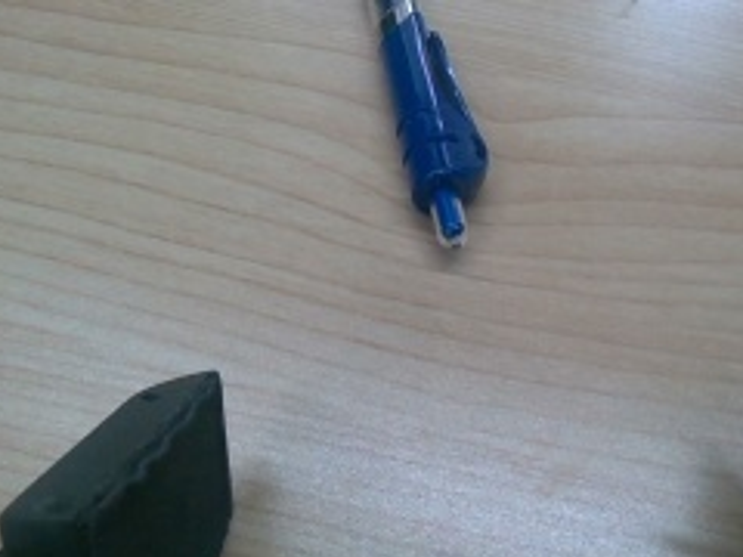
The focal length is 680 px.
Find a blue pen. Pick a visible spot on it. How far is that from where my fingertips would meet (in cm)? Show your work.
Where the fingertips would meet: pixel (488, 410), depth: about 11.2 cm
Blue pen: pixel (438, 134), depth: about 12.9 cm
Forward = object depth - fingertip depth = 12.9 - 11.2 = 1.7 cm
Right of the fingertips: about -0.8 cm
Down from the fingertips: about -5.2 cm
Total distance = sqrt(forward^2 + right^2 + down^2) = sqrt(1.7^2 + (-0.8)^2 + (-5.2)^2) = 5.5 cm
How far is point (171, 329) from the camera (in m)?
0.119
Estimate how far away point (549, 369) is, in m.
0.115
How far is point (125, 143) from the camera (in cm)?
14.1
